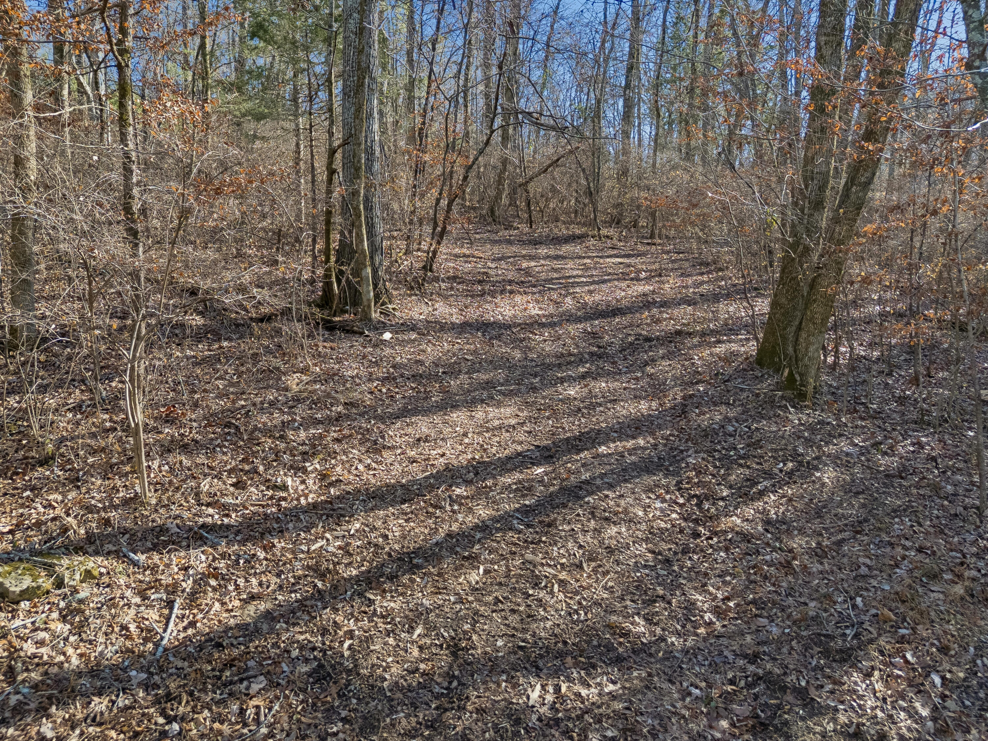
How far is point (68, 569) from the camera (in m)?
4.108
